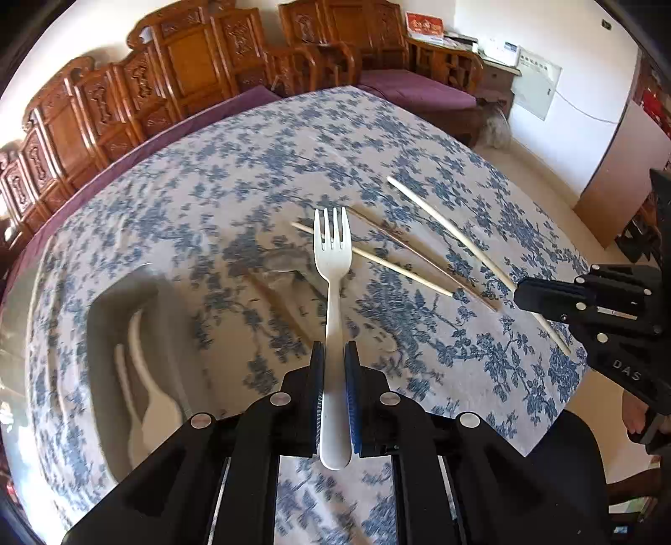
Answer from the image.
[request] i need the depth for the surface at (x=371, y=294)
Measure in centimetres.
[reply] It's roughly 24.9cm from the lens.
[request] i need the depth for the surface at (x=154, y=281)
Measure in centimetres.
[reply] It's roughly 23.3cm from the lens.
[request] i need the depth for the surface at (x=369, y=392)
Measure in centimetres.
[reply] It's roughly 8.6cm from the lens.
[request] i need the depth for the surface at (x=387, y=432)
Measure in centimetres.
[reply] It's roughly 6.9cm from the lens.
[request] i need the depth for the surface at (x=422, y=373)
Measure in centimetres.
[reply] It's roughly 20.8cm from the lens.
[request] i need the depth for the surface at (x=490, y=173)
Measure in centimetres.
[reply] It's roughly 34.9cm from the lens.
